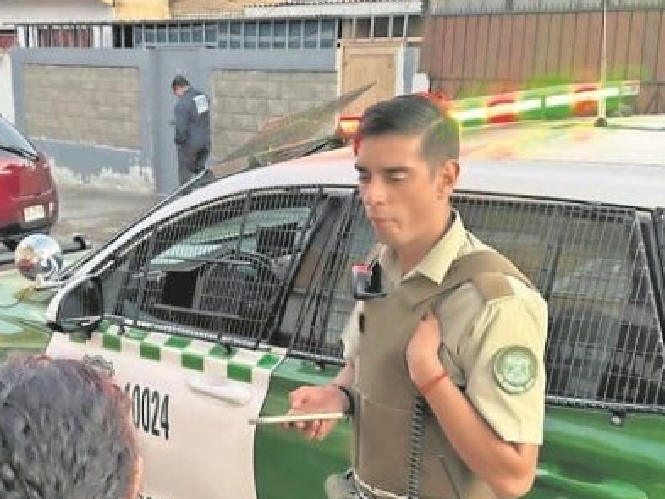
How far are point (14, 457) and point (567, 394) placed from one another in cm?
146

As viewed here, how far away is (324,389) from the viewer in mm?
2117

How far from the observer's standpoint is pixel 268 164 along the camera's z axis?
304cm

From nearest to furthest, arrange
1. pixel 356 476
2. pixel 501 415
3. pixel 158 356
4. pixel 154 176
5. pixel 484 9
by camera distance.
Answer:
1. pixel 501 415
2. pixel 356 476
3. pixel 158 356
4. pixel 484 9
5. pixel 154 176

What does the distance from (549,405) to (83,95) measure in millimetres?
12968

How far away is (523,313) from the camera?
1.77 m

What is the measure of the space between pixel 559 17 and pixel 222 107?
4380mm

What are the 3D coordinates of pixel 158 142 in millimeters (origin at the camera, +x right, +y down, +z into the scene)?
(-2491, -1529, 13116)

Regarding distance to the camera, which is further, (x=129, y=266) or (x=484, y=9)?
(x=484, y=9)

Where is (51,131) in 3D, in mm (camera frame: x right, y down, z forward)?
(-4575, -1945, 14768)

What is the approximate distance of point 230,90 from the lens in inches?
479

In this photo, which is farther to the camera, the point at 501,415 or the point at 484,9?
the point at 484,9

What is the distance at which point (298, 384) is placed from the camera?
2514mm

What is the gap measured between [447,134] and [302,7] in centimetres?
1703

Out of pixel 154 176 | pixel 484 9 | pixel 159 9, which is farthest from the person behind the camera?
pixel 159 9

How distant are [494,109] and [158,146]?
34.8 ft

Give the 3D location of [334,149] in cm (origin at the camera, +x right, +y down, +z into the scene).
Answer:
(0, -32, 297)

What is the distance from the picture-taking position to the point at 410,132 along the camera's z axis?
6.02 feet

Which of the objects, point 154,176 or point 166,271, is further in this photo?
point 154,176

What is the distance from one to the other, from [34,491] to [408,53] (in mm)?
10403

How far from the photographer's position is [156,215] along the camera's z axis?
10.0 ft

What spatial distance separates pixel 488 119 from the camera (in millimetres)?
2959

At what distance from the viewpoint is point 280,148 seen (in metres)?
3.30
